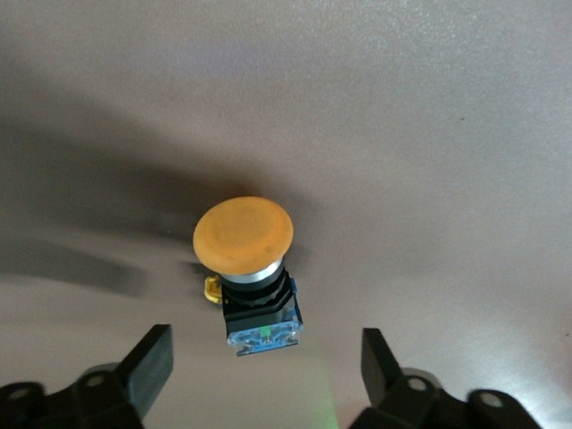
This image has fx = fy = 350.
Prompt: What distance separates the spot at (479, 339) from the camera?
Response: Approx. 281 millimeters.

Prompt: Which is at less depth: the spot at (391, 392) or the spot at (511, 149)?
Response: The spot at (391, 392).

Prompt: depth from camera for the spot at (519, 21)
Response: Approx. 121 millimeters.

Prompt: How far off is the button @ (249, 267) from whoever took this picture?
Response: Approx. 127 millimeters.

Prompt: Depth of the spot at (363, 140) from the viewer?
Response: Approx. 141 millimeters.

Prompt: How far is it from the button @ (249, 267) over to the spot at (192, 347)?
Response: Approx. 113 millimeters.

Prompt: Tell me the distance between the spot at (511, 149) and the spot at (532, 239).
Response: Approx. 79 millimeters.

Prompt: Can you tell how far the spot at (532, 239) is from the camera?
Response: Approx. 207 millimeters.

